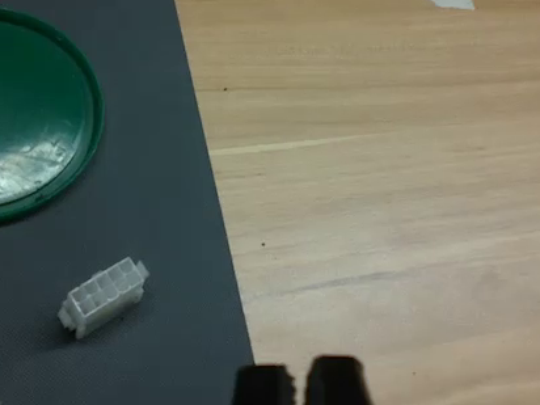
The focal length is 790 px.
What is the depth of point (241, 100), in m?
0.328
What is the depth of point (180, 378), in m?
0.268
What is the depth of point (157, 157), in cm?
30.4
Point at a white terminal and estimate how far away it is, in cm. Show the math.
Location: (97, 300)
Endpoints: (63, 323), (145, 269)
Span in the image = √((145 - 63)² + (323 - 269)²) = 98 px
True span ≈ 3.0 cm
Distance = focal length × true span / span in the image = 790 × 3.0 / 98 = 24.2 cm
